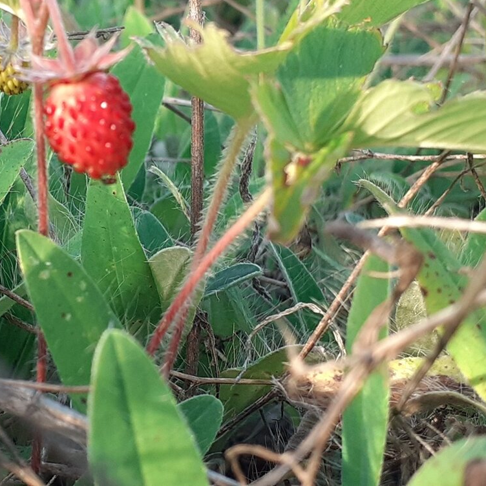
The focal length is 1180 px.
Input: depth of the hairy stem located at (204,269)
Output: 15.1 cm or so.
